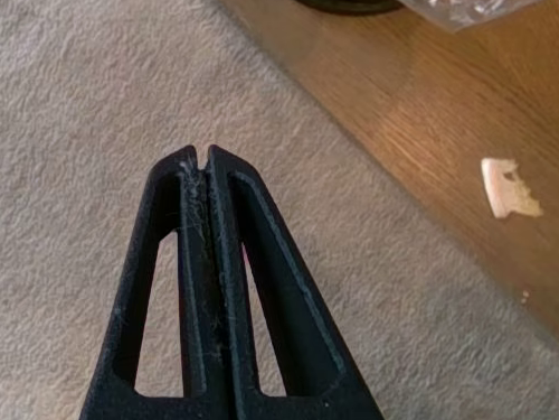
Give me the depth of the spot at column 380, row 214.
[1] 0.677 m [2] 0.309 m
1
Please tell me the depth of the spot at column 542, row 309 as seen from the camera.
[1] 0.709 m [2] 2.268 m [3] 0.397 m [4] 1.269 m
1
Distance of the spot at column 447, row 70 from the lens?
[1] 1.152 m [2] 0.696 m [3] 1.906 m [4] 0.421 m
2
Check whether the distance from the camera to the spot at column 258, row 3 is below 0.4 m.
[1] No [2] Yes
1
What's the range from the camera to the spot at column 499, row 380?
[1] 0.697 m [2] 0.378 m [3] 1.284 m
1
